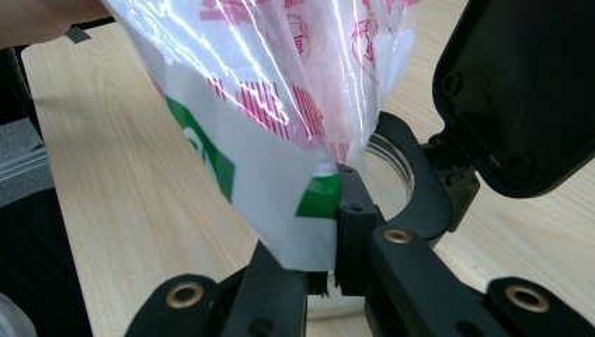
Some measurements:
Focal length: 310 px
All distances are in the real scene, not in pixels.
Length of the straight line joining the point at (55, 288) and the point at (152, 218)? 13.3 centimeters
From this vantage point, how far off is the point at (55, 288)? 25.9 centimeters
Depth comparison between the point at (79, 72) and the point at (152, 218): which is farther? the point at (79, 72)
